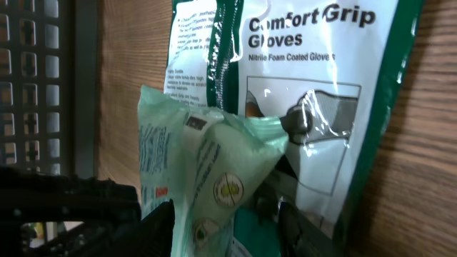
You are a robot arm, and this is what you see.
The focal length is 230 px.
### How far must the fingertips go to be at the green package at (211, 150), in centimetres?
~2.7 cm.

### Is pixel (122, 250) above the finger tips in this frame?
No.

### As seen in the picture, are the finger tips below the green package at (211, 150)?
Yes.

